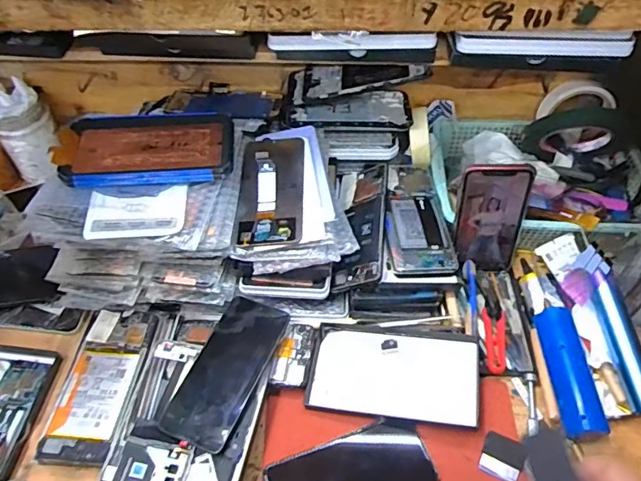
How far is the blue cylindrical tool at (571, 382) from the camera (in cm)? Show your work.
Opposite edges: (546, 307), (588, 437)
True size across the line of sight: about 14.3 cm
Size in the image = sqrt((588 - 546)^2 + (437 - 307)^2) = 137 px
Focal length: about 490 px
Depth = focal length * true size / size in the image = 490 * 14.3 / 137 = 51.1 cm
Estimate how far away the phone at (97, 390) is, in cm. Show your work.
Opposite edges: (133, 313), (71, 465)
True size across the line of sight: about 17.2 cm
Size in the image = sqrt((133 - 71)^2 + (465 - 313)^2) = 164 px
Depth = focal length * true size / size in the image = 490 * 17.2 / 164 = 51.4 cm
